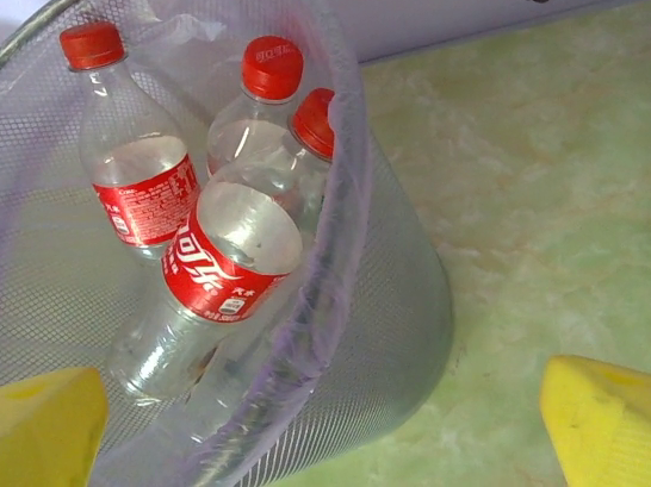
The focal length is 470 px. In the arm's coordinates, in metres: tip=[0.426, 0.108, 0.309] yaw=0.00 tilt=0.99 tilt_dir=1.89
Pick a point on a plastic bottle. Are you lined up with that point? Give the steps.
Plastic bottle: at (250, 124)
Going straight down, the gripper lands at: (503, 422)
Error right in the picture ≈ -0.073 m
Error up in the picture ≈ 0.139 m
Picture right, in the arm's axes = (cos(yaw), sin(yaw)) = (cos(0.00), sin(0.00)) = (1.000, 0.000)
Picture up, in the arm's axes = (-sin(yaw), cos(yaw)) = (0.000, 1.000)
Move = error right * picture right + error up * picture up = -0.073 * (1.000, 0.000) + 0.139 * (0.000, 1.000) = (-0.073, 0.139) m
New position = tip + move = (0.426, 0.108) + (-0.073, 0.139) = (0.353, 0.247) m
Length of the move = sqrt((-0.073)^2 + 0.139^2) = 0.157 m
Lined up (within 0.02 m)? 0.157 >= 0.02, so no
